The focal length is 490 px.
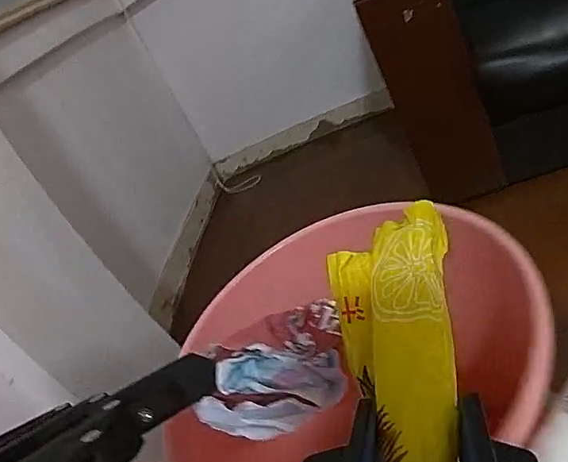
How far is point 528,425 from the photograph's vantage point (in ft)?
0.529

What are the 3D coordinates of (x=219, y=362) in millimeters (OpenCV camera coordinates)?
(-30, 55, 206)

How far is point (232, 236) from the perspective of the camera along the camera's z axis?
1.588 meters

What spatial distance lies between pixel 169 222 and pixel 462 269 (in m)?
1.408

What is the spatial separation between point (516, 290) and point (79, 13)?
158.1 centimetres

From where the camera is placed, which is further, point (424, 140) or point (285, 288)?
point (424, 140)

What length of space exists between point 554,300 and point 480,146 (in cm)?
38.8

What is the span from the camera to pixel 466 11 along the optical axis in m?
1.145

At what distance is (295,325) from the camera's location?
211mm

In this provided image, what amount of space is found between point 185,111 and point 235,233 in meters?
0.593

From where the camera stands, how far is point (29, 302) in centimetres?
74.6

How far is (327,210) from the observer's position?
1414 millimetres

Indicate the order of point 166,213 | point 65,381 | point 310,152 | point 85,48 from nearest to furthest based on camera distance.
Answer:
point 65,381 < point 85,48 < point 166,213 < point 310,152

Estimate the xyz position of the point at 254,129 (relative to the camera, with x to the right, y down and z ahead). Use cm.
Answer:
(-12.7, -39.2, 189.1)

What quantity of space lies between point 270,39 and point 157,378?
1.645m

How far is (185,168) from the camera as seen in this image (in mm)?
1776

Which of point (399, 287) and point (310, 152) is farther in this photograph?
point (310, 152)

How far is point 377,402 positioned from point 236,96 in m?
1.798

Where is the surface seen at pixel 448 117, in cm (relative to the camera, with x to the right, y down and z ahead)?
(33.6, -24.7, 97.3)

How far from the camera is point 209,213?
1.804m

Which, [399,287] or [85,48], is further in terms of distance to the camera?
[85,48]

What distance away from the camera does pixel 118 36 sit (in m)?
1.569

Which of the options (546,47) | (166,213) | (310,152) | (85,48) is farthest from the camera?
(310,152)
